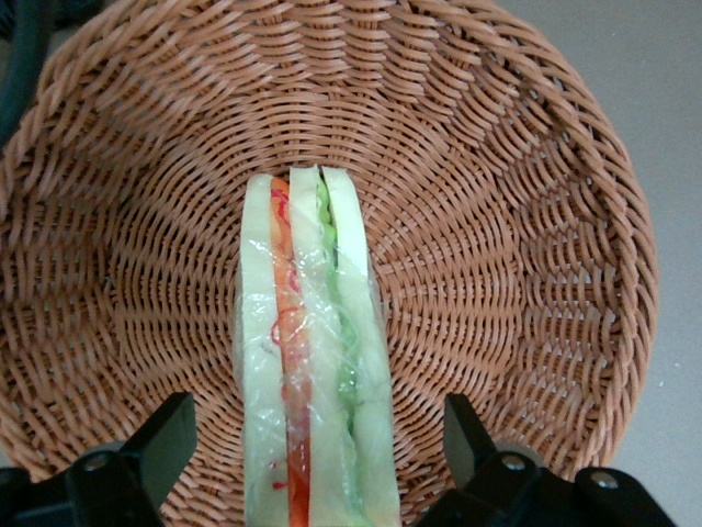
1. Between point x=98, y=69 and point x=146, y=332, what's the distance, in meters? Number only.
0.124
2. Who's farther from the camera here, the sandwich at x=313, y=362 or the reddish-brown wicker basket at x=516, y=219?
reddish-brown wicker basket
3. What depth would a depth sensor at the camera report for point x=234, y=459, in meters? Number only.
0.233
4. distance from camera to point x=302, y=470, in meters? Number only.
0.123
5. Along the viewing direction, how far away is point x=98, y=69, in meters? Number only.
0.168
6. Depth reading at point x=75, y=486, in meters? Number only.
0.097
